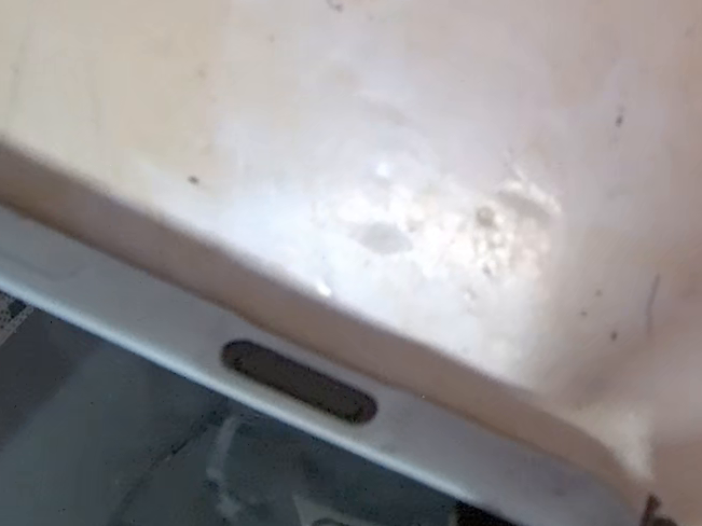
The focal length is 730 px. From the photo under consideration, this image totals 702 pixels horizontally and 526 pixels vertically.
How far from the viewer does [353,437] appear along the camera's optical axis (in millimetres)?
98

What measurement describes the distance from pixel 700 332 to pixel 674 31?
3.4 cm

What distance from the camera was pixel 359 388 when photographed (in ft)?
0.337

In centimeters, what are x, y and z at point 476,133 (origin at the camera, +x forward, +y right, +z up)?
(8.0, 1.4, 1.4)

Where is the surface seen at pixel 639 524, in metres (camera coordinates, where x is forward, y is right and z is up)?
(0.090, 0.037, -0.031)

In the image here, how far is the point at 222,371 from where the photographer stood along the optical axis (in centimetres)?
10.3

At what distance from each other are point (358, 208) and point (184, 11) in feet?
0.094

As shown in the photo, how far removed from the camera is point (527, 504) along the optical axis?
93mm

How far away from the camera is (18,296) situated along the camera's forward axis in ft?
0.360

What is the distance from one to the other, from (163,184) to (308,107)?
2.6 cm

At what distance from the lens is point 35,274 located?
0.110 metres

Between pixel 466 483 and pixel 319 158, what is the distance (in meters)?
0.042

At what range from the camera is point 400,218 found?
0.296 ft

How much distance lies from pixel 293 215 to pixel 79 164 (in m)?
0.031

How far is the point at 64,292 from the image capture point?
10.8 cm

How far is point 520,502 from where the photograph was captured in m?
0.093

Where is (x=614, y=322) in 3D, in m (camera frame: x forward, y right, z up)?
(0.084, 0.032, -0.007)
